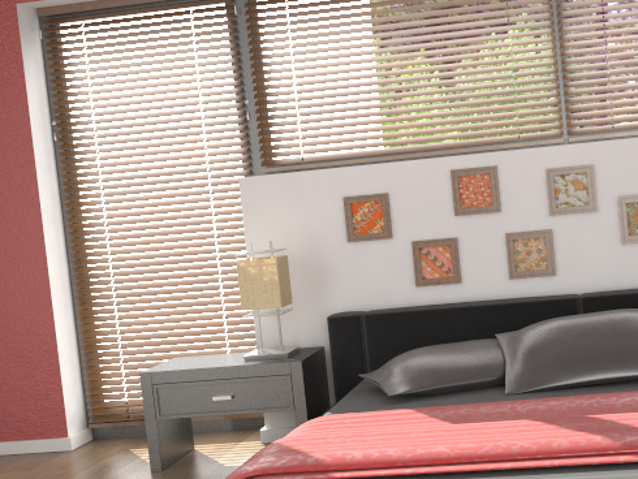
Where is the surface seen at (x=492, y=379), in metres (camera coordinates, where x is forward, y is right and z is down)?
(4.23, 0.64, 0.52)

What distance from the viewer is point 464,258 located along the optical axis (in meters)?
4.98

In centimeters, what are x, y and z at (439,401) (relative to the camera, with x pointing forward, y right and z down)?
(411, 43, 58)

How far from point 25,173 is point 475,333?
2.27 m

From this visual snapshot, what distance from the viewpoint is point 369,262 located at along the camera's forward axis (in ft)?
16.7

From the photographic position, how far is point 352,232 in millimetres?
5084

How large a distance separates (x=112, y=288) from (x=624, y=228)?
2.46 metres

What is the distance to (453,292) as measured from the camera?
5.00 metres

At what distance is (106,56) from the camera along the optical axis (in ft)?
18.6

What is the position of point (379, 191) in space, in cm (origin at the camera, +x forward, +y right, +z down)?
(505, 27, -21)

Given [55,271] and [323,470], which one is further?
[55,271]

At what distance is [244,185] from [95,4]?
1.19 meters

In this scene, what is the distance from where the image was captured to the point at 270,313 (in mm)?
4982

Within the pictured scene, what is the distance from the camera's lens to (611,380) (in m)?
4.02

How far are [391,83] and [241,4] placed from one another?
31.3 inches

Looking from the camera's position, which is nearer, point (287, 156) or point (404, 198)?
point (404, 198)

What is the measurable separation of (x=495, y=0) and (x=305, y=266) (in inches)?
58.3

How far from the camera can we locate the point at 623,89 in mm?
5039

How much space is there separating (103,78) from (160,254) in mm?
891

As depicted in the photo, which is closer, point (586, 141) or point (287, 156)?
point (586, 141)

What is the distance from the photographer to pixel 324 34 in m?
5.36

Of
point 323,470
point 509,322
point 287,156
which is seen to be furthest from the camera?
point 287,156

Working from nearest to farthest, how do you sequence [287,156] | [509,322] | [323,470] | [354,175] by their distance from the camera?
1. [323,470]
2. [509,322]
3. [354,175]
4. [287,156]
